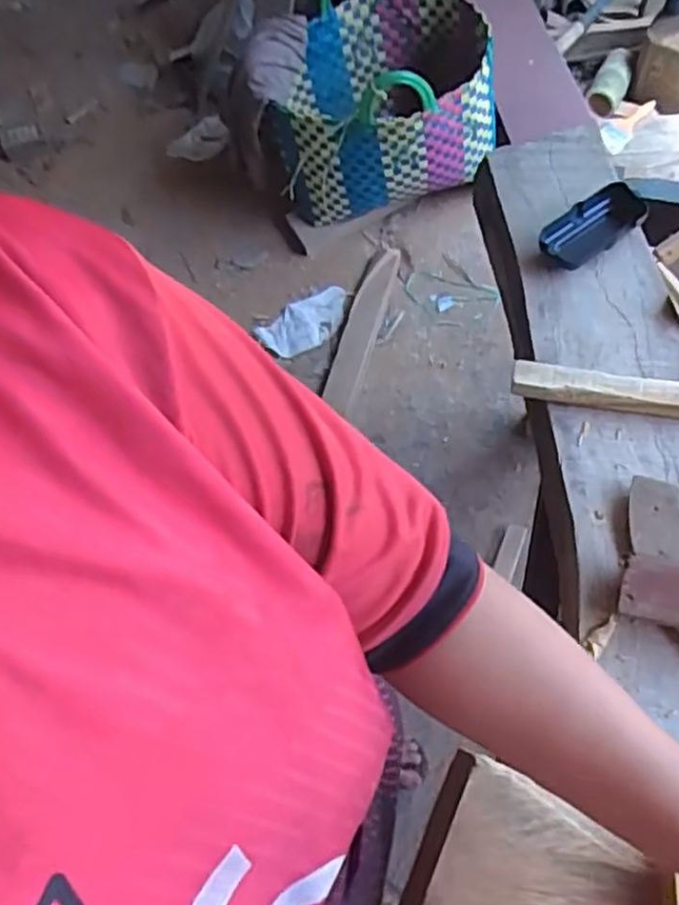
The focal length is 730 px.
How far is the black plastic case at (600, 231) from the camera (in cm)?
71.8
